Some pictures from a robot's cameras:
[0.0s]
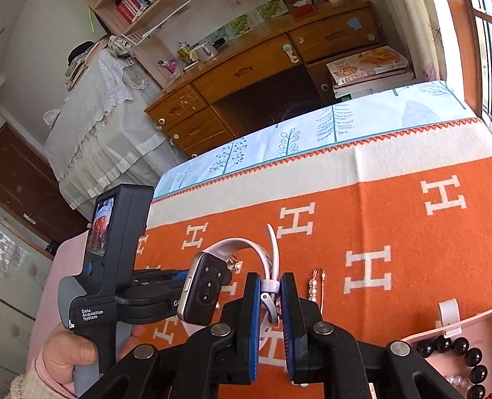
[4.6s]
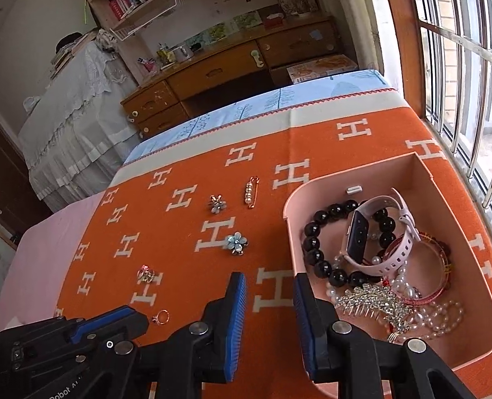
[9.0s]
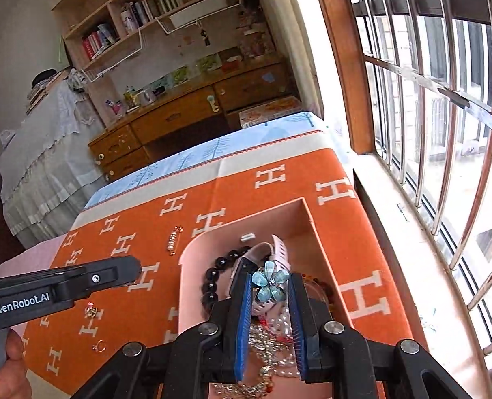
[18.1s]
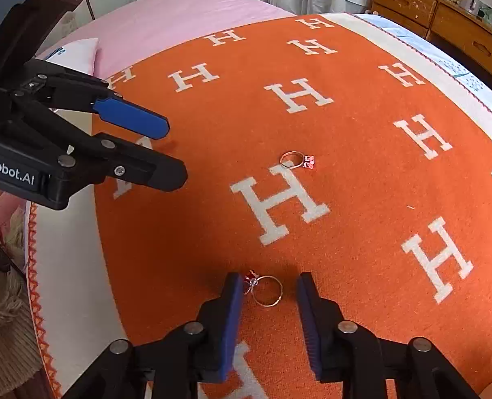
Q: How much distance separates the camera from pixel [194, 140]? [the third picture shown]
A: Depth: 1.295 metres.
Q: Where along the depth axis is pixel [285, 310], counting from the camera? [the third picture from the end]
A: I'd say 0.194 metres.
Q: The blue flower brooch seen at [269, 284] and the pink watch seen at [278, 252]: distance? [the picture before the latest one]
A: About 0.086 metres apart.
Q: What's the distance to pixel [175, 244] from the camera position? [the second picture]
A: Roughly 0.310 metres.
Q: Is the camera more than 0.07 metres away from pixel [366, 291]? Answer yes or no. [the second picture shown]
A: yes
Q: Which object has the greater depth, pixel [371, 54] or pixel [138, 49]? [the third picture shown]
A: Farther: pixel [138, 49]
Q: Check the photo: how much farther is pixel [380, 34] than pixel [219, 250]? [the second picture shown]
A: It's 0.186 metres farther away.
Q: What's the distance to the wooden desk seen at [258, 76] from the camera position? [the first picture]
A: Approximately 0.981 metres.
